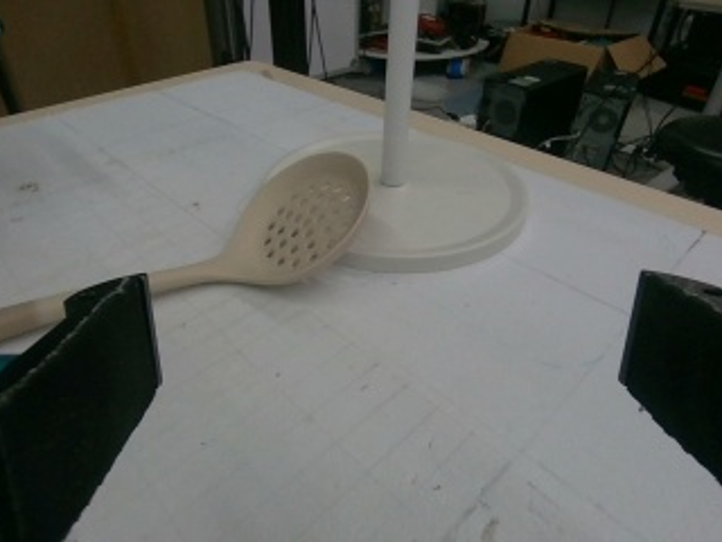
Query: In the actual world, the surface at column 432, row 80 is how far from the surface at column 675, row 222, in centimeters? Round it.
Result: I get 252 centimeters.
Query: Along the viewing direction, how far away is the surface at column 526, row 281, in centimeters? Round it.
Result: It's 31 centimeters away.
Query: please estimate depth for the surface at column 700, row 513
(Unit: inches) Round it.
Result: It's 8 inches away.
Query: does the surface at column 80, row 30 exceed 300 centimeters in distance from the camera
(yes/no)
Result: No
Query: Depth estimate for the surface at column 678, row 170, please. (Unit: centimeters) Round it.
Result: 103 centimeters.
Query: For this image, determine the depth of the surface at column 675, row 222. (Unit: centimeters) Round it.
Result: 37 centimeters, roughly.
